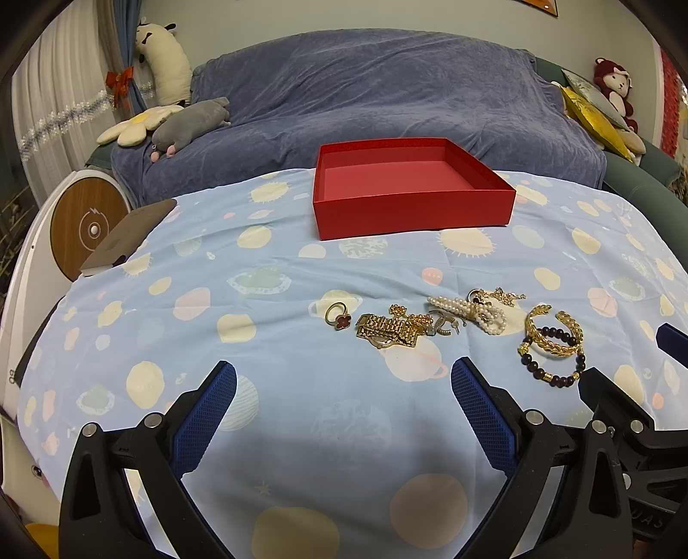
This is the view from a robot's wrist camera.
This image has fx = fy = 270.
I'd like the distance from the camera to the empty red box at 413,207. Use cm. about 27.1 cm
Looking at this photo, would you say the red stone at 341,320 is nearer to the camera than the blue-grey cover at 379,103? yep
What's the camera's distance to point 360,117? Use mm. about 801 mm
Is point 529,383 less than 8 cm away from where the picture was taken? nope
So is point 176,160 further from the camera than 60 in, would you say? nope
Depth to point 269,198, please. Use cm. about 38.9 cm
